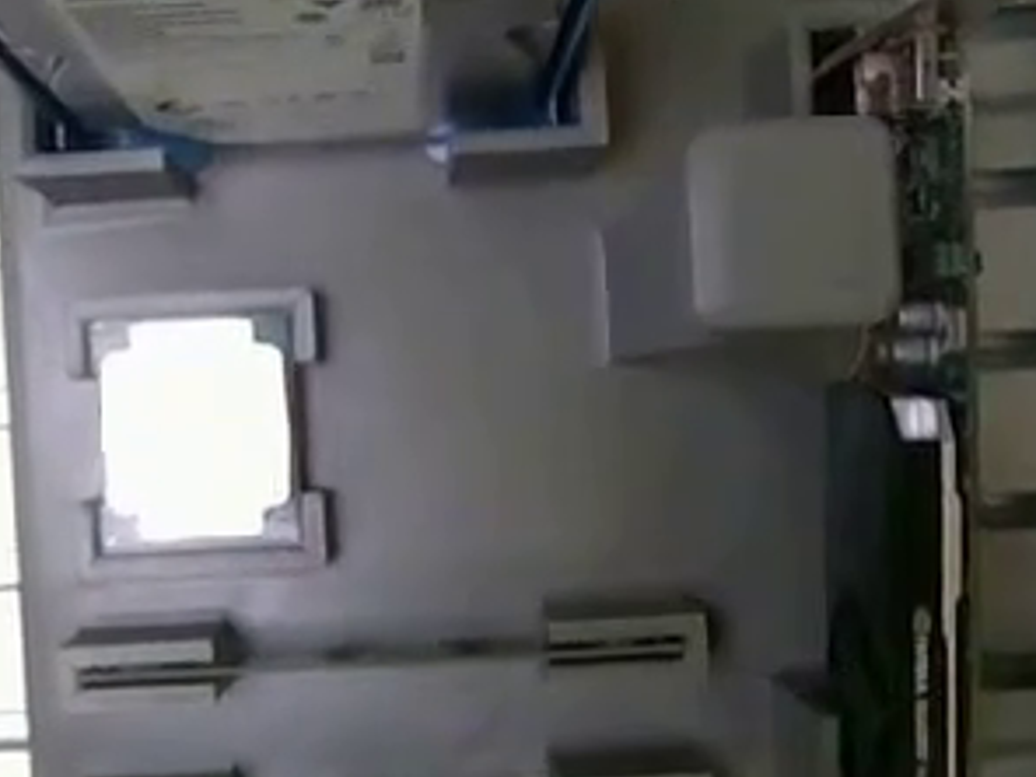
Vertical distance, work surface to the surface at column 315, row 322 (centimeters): 0.0
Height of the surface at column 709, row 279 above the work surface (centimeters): 13.4
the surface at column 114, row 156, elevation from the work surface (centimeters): 4.0
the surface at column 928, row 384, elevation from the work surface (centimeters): 6.1
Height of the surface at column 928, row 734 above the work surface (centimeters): 6.7
